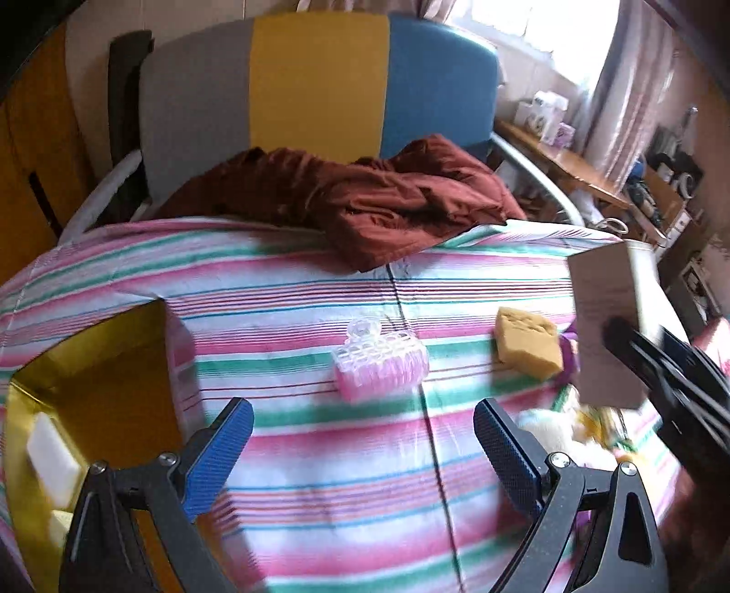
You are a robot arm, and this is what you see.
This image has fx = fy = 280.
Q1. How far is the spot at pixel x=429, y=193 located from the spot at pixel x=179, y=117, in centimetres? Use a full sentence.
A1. The distance from the spot at pixel x=429, y=193 to the spot at pixel x=179, y=117 is 76.9 centimetres.

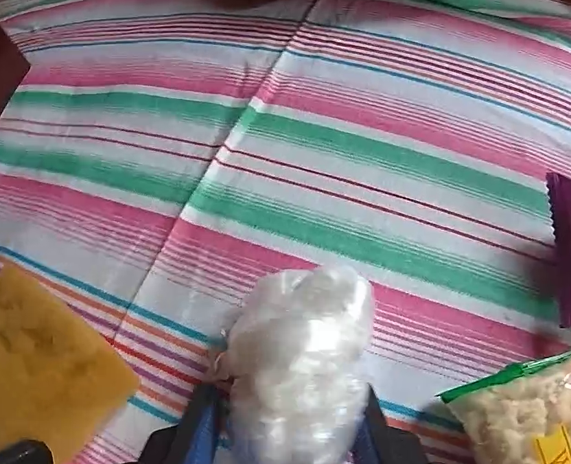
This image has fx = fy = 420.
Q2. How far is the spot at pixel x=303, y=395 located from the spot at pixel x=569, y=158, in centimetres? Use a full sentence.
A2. The distance from the spot at pixel x=303, y=395 to the spot at pixel x=569, y=158 is 16.5 centimetres.

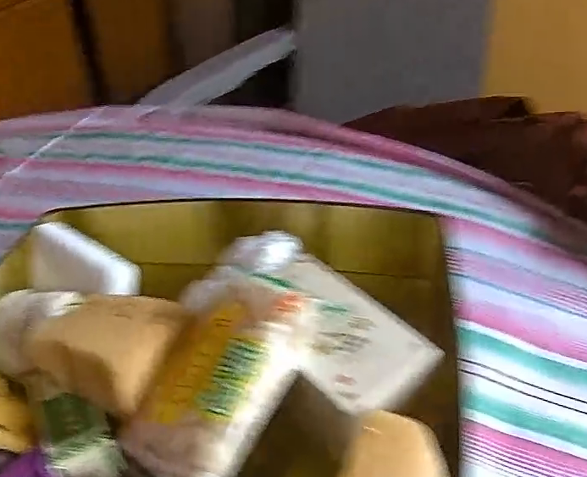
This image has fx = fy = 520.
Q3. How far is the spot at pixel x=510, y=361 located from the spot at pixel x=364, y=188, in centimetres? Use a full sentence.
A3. The distance from the spot at pixel x=510, y=361 to the spot at pixel x=364, y=188 is 20.4 centimetres.

